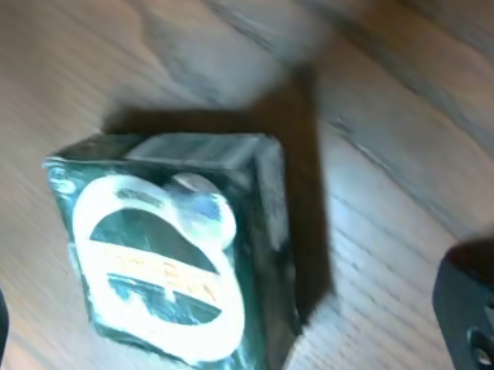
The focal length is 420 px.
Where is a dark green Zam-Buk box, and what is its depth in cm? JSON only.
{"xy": [170, 197], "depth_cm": 9.4}
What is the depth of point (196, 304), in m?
0.102
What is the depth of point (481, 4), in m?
0.073
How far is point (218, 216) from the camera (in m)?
0.089
